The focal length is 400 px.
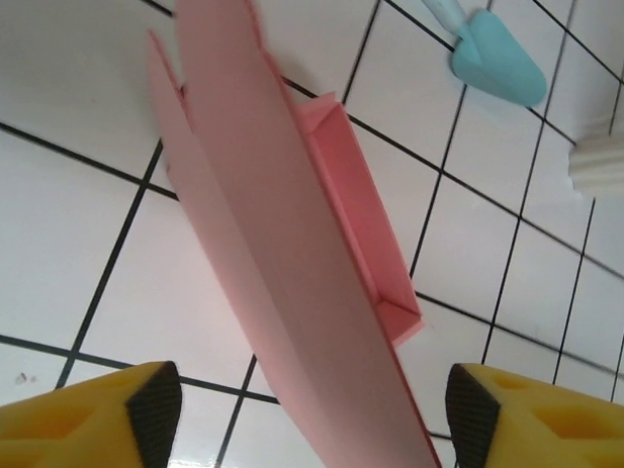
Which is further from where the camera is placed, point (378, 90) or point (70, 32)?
point (378, 90)

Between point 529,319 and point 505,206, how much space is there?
0.354 ft

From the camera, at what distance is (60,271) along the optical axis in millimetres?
209

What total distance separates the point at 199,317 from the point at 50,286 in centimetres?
8.1

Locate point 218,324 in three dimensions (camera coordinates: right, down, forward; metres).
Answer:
(-0.057, 0.056, 0.244)

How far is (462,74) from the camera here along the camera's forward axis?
1.081 ft

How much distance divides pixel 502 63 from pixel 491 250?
0.524 feet

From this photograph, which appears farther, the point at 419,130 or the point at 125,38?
the point at 419,130

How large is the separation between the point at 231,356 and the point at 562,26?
0.43 m

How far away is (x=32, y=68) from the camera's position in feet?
0.67

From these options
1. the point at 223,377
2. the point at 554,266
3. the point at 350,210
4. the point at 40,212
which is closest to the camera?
the point at 40,212

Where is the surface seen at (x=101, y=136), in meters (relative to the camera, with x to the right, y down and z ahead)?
(-0.116, -0.054, 0.218)

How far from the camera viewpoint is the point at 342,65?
0.28 meters

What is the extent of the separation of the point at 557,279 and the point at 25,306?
42.6cm

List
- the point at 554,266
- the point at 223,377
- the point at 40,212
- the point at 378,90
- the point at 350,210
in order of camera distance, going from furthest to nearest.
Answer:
the point at 554,266 > the point at 378,90 > the point at 350,210 > the point at 223,377 > the point at 40,212

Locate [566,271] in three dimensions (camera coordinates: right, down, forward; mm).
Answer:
(250, 37, 392)

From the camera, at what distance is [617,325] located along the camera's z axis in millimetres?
428

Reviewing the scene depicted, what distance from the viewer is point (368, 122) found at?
0.29m

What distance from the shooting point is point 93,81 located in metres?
0.22

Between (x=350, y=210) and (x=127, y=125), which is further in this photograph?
(x=350, y=210)

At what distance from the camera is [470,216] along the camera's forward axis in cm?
33.7

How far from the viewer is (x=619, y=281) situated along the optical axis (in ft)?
1.41

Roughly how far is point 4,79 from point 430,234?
0.941ft
